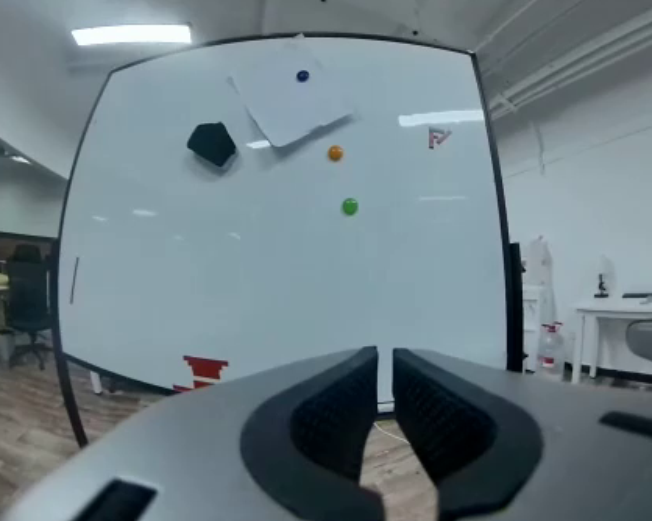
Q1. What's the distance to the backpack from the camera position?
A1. can't see any backpack

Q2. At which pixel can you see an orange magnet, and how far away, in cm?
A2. column 336, row 153, 45.9 centimetres

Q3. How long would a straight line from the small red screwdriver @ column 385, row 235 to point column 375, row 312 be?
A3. no small red screwdriver visible

